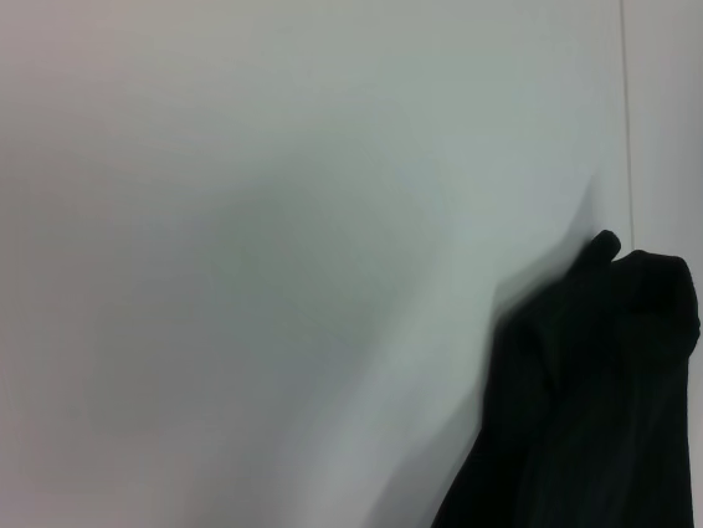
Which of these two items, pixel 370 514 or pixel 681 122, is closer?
pixel 370 514

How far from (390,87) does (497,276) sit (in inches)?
3.46

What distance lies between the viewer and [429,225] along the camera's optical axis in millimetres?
191

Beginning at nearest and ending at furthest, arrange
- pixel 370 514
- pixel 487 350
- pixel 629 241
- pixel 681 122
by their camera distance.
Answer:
pixel 370 514 < pixel 487 350 < pixel 629 241 < pixel 681 122

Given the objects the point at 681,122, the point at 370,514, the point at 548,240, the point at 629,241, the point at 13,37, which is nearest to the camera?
the point at 13,37

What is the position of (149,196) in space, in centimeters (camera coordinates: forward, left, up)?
(10.8, 2.9, 1.0)

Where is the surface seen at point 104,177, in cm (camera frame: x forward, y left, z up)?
(10.1, 3.3, 1.2)

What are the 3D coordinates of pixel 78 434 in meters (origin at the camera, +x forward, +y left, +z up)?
(0.100, 0.036, -0.022)

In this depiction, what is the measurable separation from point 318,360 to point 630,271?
193mm

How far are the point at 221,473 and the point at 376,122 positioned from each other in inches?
3.19

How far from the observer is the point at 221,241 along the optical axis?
12.2 centimetres

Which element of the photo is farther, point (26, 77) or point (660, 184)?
point (660, 184)

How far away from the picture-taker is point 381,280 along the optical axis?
0.560 feet

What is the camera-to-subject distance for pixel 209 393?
121 mm

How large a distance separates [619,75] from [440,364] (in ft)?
0.732

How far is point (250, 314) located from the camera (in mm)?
130

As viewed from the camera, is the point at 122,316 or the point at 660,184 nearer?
the point at 122,316

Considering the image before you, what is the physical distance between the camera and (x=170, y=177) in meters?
0.112

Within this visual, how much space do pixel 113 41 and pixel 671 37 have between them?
447mm

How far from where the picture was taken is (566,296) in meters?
0.274

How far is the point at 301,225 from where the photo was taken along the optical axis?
14.1cm

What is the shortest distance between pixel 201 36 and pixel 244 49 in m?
0.010

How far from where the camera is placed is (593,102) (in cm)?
32.5
